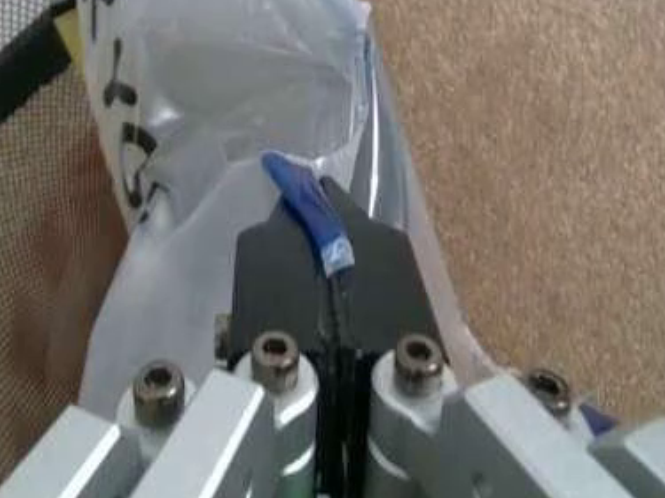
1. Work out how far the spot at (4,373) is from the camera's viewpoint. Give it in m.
0.447
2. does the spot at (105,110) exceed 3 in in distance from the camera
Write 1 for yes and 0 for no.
1
